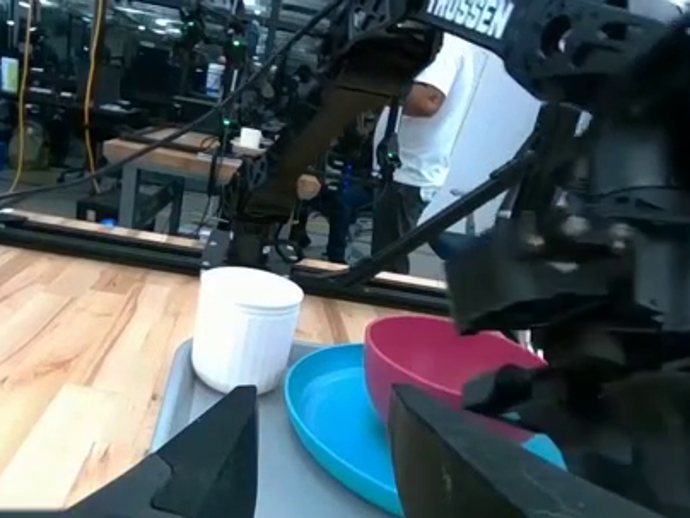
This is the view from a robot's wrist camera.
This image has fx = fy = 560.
Q: In the left-right direction, how far is the cup from the fingers? Tell me briefly.
A: That's 3.7 cm to the left.
Q: depth from camera for the cup
Tell me briefly.
A: 43.4 cm or so.
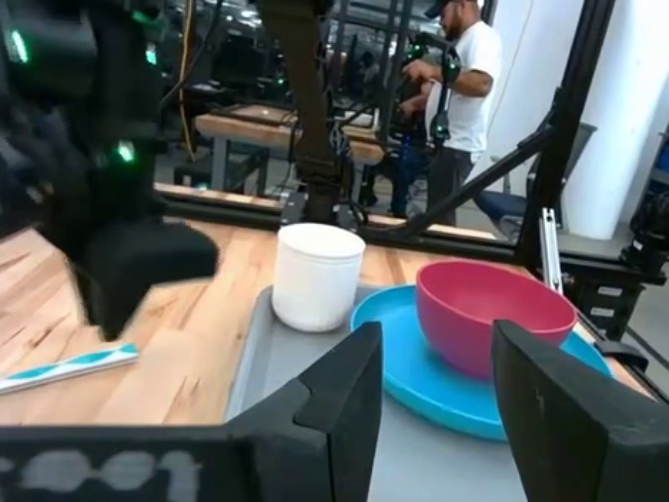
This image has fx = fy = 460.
Q: In the left-right direction, how far is the straw seen at (39, 374) from the fingers? Tell me briefly.
A: That's 27.3 cm to the left.
Q: depth from camera for the straw seen at (39, 374)
Tell me briefly.
A: 33.2 cm or so.
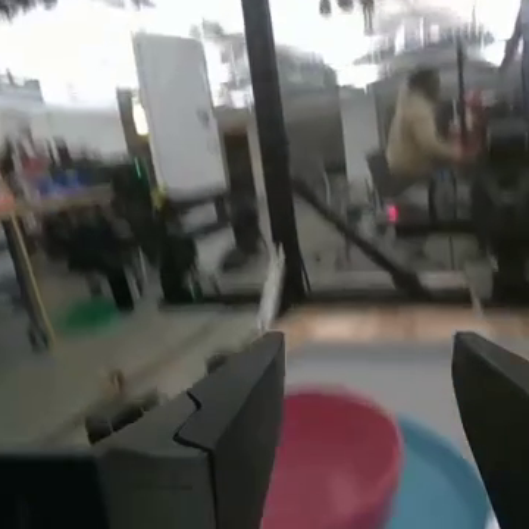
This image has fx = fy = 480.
Q: In the left-right direction, how far is the bowl seen at (325, 456) from the fingers? Tell me briefly.
A: That's 0.9 cm to the left.
Q: depth from camera for the bowl seen at (325, 456)
Tell me briefly.
A: 35.5 cm or so.
